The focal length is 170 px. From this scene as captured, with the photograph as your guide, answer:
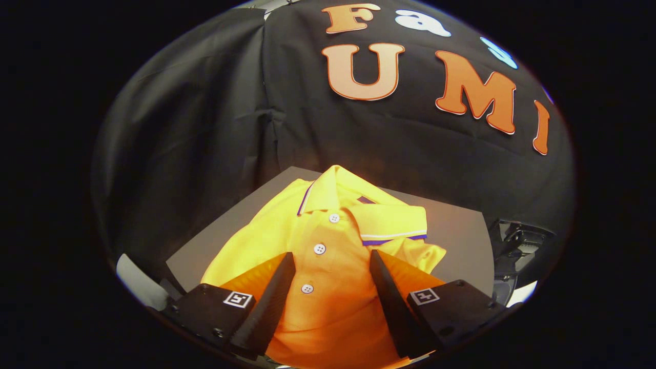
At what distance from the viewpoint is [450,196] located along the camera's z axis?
0.63 metres

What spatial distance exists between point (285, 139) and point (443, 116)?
734mm

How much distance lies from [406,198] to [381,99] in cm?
51.5

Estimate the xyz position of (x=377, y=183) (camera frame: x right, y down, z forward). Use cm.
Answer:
(21.8, -4.3, 79.1)

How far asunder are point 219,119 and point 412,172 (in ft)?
2.83

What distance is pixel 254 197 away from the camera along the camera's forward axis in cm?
26.0

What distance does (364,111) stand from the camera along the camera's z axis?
60.5 centimetres

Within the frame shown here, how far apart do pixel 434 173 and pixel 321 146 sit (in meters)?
0.56

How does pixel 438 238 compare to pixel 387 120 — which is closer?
pixel 438 238

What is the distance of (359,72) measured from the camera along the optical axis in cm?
50.1

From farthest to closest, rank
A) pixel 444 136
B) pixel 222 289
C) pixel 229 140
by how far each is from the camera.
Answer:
pixel 229 140 > pixel 444 136 > pixel 222 289

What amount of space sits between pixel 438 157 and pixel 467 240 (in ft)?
1.71

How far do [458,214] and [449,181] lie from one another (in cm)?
49.2

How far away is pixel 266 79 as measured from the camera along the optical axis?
1.874 feet

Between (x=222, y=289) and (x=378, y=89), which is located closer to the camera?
(x=222, y=289)

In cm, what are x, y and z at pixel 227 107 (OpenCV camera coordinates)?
(-43.6, -40.0, 51.5)

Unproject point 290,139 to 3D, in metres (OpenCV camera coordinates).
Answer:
(-0.214, -0.309, 0.808)

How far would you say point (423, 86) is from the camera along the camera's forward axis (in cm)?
42.7

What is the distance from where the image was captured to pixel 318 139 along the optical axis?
797 mm

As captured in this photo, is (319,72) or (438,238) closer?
(438,238)

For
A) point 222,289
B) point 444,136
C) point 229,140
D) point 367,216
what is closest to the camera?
point 222,289

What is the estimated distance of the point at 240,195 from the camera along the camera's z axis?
745 millimetres

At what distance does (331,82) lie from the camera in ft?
1.90
